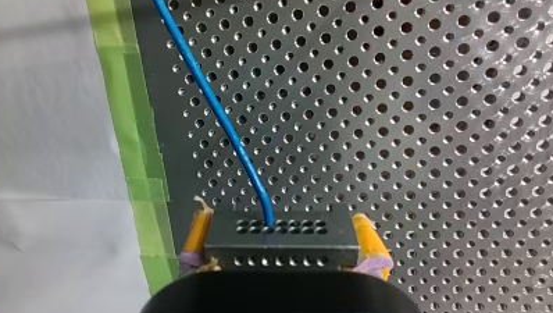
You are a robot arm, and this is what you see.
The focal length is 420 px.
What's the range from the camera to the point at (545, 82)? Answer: 31.2 centimeters.
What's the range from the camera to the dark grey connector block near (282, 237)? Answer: 11.0 centimeters.
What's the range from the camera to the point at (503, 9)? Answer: 30.0 centimeters.
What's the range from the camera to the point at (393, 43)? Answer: 32.4 centimeters.
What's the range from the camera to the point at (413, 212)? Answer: 37.2 centimeters.
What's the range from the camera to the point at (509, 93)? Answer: 32.0 centimeters.
